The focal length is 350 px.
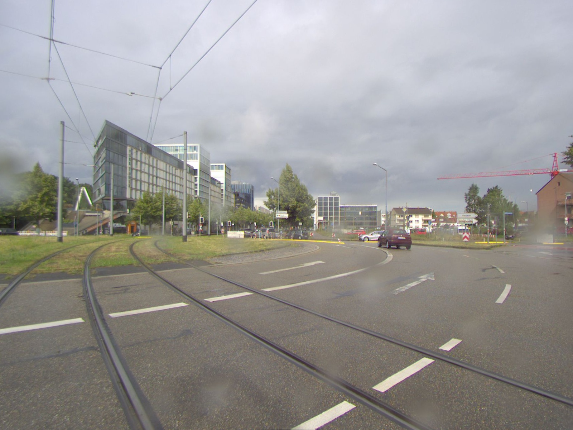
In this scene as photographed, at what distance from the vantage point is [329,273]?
10695 millimetres

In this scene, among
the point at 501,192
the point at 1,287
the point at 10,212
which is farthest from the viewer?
the point at 10,212

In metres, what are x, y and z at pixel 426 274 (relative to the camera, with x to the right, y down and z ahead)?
(4.19, 1.72, 10.53)

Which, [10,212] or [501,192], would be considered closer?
[501,192]

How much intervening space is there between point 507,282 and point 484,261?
84.6ft

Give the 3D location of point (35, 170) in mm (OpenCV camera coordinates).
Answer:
(-44138, -7476, 62004)

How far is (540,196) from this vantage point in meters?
77.8

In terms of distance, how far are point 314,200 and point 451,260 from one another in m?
42.1

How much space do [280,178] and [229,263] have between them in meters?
61.8

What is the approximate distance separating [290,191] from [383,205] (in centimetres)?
2640

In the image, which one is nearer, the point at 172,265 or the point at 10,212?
the point at 172,265

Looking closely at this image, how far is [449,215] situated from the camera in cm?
3343

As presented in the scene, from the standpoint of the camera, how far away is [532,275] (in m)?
10.9

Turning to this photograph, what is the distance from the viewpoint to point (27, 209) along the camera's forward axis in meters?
58.4

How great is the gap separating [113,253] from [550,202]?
87.4 m

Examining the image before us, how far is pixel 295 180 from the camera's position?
73.4 meters

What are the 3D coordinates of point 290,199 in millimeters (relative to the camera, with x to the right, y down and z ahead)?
(835, -3021, 70877)

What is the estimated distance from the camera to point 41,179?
6055 centimetres

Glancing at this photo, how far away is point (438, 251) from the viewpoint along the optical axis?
33.7 metres

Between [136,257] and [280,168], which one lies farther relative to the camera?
[280,168]

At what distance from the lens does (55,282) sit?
845 centimetres

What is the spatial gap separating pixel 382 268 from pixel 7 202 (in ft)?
228

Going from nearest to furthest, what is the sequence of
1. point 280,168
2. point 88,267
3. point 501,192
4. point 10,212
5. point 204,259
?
1. point 88,267
2. point 204,259
3. point 501,192
4. point 10,212
5. point 280,168
